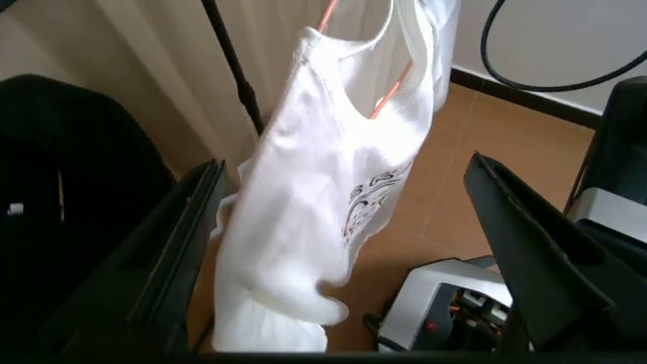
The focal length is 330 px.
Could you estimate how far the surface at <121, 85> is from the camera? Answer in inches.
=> 27.3 inches
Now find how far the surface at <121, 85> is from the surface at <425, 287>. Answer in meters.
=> 0.980 meters
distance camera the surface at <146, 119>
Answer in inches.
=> 31.5 inches
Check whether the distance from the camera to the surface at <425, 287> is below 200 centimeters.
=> yes
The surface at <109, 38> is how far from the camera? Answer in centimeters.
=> 61.8 centimeters
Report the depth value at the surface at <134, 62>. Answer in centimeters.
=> 69.3 centimeters
